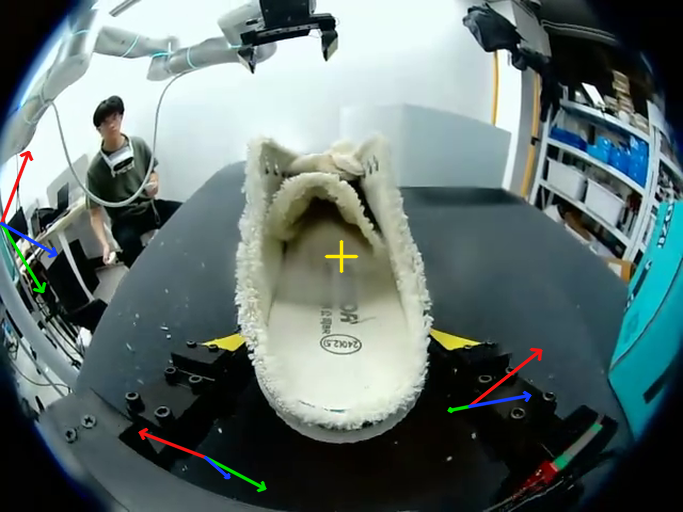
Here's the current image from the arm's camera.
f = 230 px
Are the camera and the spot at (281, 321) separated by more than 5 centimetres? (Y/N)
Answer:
Y.
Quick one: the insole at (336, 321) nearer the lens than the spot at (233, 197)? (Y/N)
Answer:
Y.
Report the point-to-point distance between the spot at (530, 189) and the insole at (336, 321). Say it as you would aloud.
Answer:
Two hundred forty-four centimetres.
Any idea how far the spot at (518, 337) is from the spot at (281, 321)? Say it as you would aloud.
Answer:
Fifteen centimetres.
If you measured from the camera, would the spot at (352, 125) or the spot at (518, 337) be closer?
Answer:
The spot at (518, 337).
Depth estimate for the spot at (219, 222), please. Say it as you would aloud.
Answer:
Twenty-five centimetres.
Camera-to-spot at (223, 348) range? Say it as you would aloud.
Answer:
Seven centimetres.
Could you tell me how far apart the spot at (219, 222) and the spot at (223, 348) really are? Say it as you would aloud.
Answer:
Twenty-two centimetres.
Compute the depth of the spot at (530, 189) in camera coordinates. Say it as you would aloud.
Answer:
One hundred fifty-six centimetres.
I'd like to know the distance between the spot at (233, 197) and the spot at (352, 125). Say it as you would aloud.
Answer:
Thirty-six centimetres.
